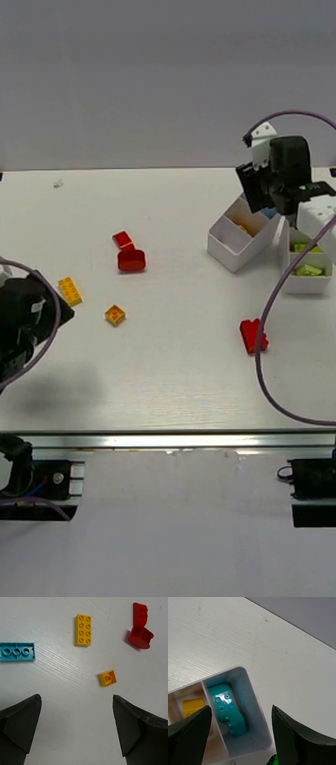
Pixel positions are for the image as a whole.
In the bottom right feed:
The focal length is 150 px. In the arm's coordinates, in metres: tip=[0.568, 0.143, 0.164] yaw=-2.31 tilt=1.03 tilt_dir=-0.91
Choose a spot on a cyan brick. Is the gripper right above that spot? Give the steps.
Cyan brick: at (227, 710)
Spot straight below the gripper: (233, 709)
Gap right in the image ≈ -0.007 m
Gap up in the image ≈ 0.000 m
Image right, in the arm's axes = (cos(yaw), sin(yaw)) = (cos(-2.31), sin(-2.31)) = (-0.674, -0.739)
Image up, in the arm's axes = (-sin(yaw), cos(yaw)) = (0.739, -0.674)
Move = gap right * image right + gap up * image up = -0.007 * (-0.674, -0.739) + 0.000 * (0.739, -0.674) = (0.005, 0.005) m
Target = tip + move = (0.568, 0.143) + (0.005, 0.005) = (0.573, 0.148) m
Distance to move = sqrt(0.005^2 + 0.005^2) = 0.007 m
Lined up (within 0.02 m)? 0.007 < 0.02, so yes
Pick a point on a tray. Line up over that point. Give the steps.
Tray: at (257, 713)
Spot straight below the gripper: (233, 709)
Gap right in the image ≈ 0.022 m
Gap up in the image ≈ -0.004 m
Image right, in the arm's axes = (cos(yaw), sin(yaw)) = (cos(-2.31), sin(-2.31)) = (-0.674, -0.739)
Image up, in the arm's axes = (-sin(yaw), cos(yaw)) = (0.739, -0.674)
Move = gap right * image right + gap up * image up = 0.022 * (-0.674, -0.739) + (-0.004) * (0.739, -0.674) = (-0.018, -0.014) m
Target = tip + move = (0.568, 0.143) + (-0.018, -0.014) = (0.550, 0.129) m
Distance to move = sqrt((-0.018)^2 + (-0.014)^2) = 0.023 m
Lined up to begin with (within 0.02 m)? 0.023 >= 0.02, so no
